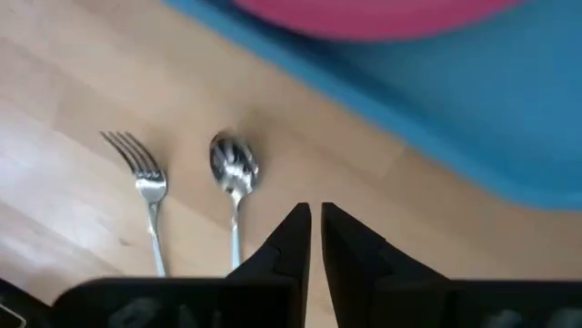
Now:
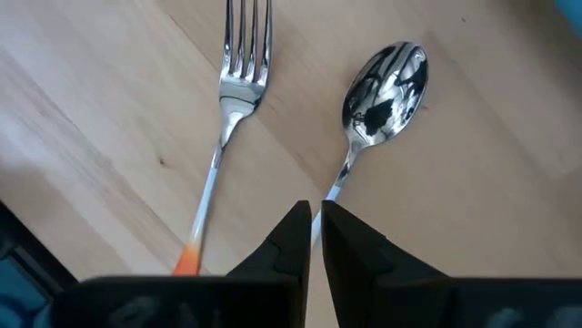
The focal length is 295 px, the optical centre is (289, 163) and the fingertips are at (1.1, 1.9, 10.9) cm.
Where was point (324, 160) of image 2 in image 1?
[221, 211]
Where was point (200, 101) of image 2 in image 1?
[129, 196]
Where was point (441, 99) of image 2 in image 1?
[282, 147]
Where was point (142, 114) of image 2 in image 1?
[97, 214]
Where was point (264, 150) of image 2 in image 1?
[183, 216]
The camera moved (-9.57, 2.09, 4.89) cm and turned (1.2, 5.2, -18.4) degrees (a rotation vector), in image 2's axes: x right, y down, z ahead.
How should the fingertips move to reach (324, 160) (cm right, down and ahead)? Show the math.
Same point in image 1: (221, 211)
Lens distortion: small
Without the rotation = (221, 211) rotated by (-1.2, -5.2, 18.4) degrees = (179, 190)
Disparity in x = 179 - 324 = -145 px
Pixels from centre = 179 - 289 = -110 px
Depth = (focal length * move right - pixels from centre * move ahead) / disparity = (295 * (-9.57) - (-110) * 4.89) / (-145) = (-2823.15 - (-537.9)) / (-145) = -2285.25 / (-145) = 15.8 cm
Right of the camera = (x - centre x) * depth / focal length = (324 - 289) * 15.8 / 295 = 1.9 cm
Down from the camera = (y - centre y) * depth / focal length = (160 - 163) * 15.8 / 295 = -0.2 cm
Offset = (right, down, depth) - fingertips = (1.9, -0.2, 15.8) - (1.1, 1.9, 10.9) = (0.8, -2.1, 4.9) cm
Is that point where the fingertips would close? no
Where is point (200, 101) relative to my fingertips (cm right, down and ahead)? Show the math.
Same point in image 1: (129, 196)
Lens distortion: small
Without the rotation = (129, 196) rotated by (-1.2, -5.2, 18.4) degrees = (89, 145)
Disparity in x = 89 - 200 = -111 px
Pixels from centre = 89 - 289 = -200 px
Depth = (focal length * move right - pixels from centre * move ahead) / disparity = (295 * (-9.57) - (-200) * 4.89) / (-111) = (-2823.15 - (-978)) / (-111) = -1845.15 / (-111) = 16.6 cm
Right of the camera = (x - centre x) * depth / focal length = (200 - 289) * 16.6 / 295 = -5.0 cm
Down from the camera = (y - centre y) * depth / focal length = (101 - 163) * 16.6 / 295 = -3.5 cm
Offset = (right, down, depth) - fingertips = (-5.0, -3.5, 16.6) - (1.1, 1.9, 10.9) = (-6.1, -5.4, 5.7) cm
Is that point where the fingertips would close? no
